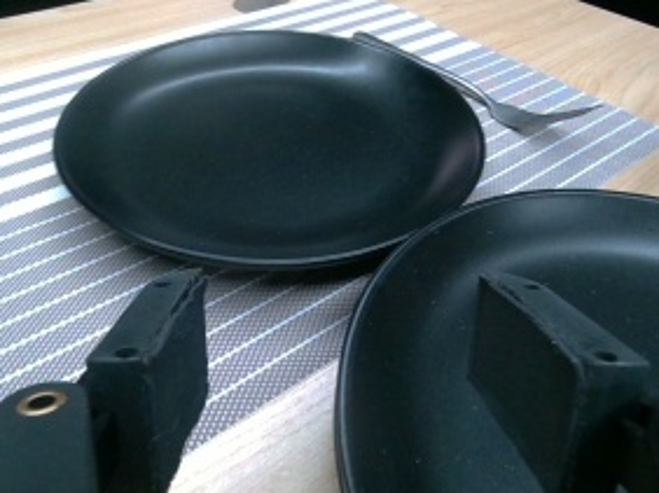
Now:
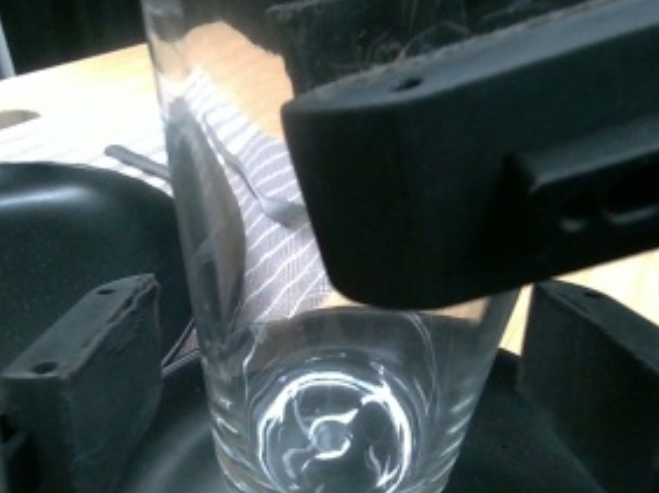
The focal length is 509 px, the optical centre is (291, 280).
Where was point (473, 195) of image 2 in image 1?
moved
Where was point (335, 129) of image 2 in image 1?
moved
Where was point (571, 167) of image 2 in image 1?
moved
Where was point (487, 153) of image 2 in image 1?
moved
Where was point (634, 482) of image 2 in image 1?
on the gripper
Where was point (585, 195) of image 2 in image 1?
moved
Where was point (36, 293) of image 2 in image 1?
[306, 146]
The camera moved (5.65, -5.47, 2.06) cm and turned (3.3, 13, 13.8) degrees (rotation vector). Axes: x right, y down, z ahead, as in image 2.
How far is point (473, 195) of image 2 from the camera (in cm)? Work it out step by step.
Same point in image 1: it moved, so can't triangulate
Depth ≈ 4.1 cm
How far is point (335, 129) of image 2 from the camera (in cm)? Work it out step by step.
Same point in image 1: it moved, so can't triangulate
Depth ≈ 4.1 cm
